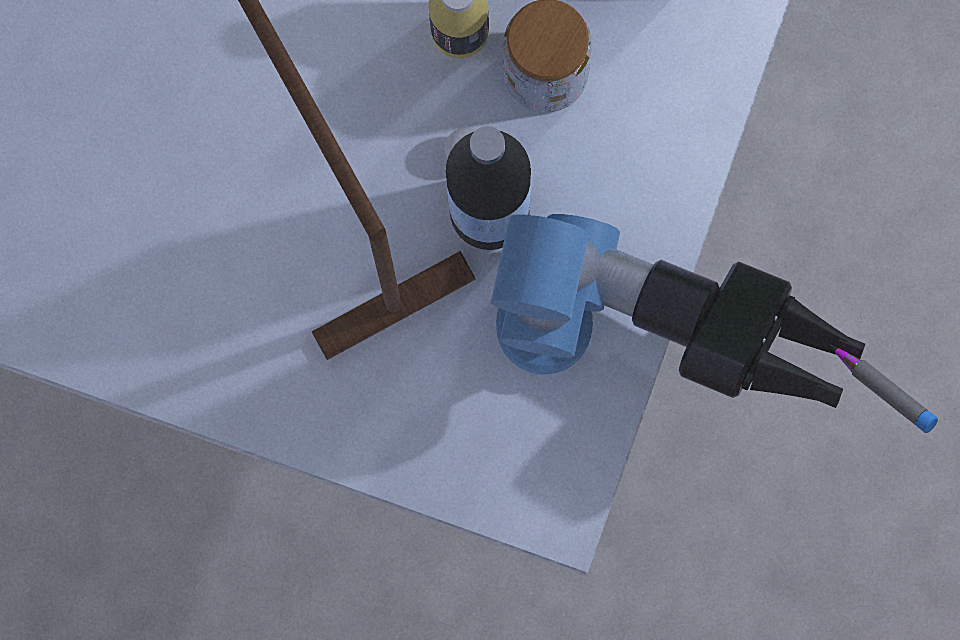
distance camera the jar @ (546, 55) Answer: about 2.85m
distance camera the marker @ (888, 391) Answer: about 2.81m
distance camera the bottle @ (487, 186) Answer: about 2.73m
distance camera the spot at pixel (297, 74) Answer: about 2.59m
distance camera the spot at pixel (297, 489) Answer: about 3.61m
distance camera the spot at pixel (802, 300) Answer: about 3.64m
